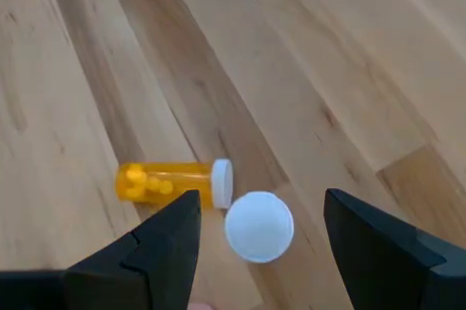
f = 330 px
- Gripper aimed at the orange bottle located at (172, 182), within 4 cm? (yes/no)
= no
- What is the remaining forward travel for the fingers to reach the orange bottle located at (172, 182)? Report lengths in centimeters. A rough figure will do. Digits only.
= 7
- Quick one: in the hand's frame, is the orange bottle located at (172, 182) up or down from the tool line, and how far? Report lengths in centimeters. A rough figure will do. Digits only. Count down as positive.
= 3
